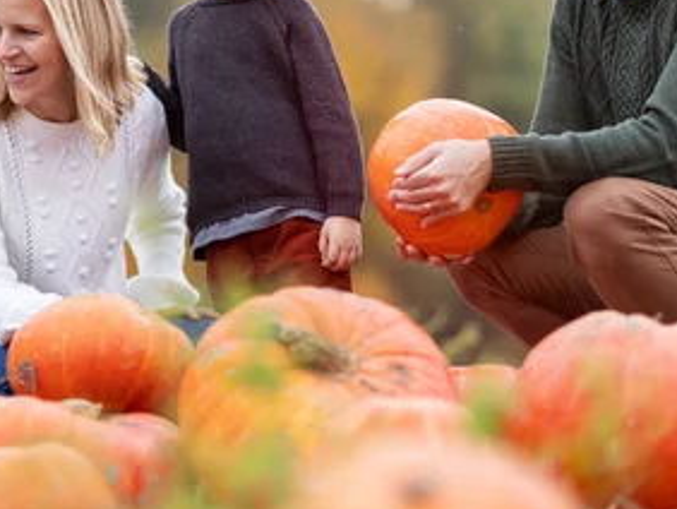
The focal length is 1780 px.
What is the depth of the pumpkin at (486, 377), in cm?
419.9
